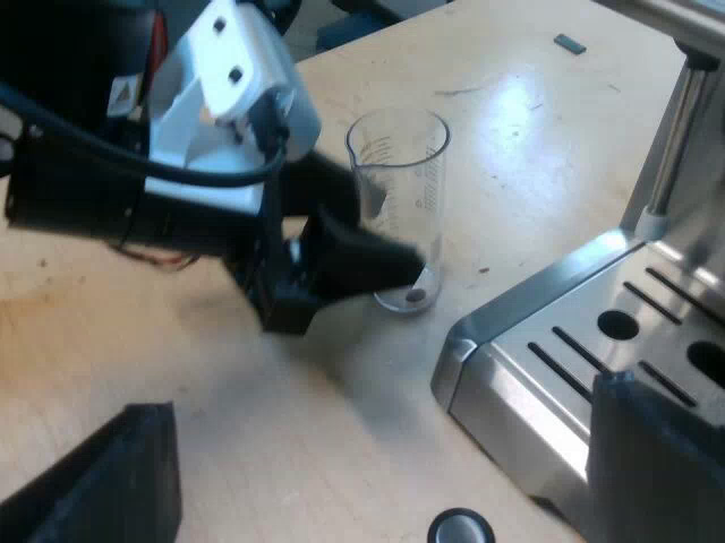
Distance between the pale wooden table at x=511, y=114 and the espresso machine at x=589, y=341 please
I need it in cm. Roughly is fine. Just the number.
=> 28
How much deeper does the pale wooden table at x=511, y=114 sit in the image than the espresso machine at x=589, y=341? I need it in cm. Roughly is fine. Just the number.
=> 22
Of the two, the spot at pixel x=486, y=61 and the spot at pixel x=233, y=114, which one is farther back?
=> spot at pixel x=486, y=61
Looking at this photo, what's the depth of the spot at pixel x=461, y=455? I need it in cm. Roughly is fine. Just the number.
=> 35
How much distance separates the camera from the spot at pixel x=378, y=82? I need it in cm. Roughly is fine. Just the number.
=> 60
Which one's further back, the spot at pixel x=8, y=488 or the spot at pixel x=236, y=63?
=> spot at pixel x=8, y=488
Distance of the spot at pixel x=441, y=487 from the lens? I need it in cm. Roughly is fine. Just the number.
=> 34
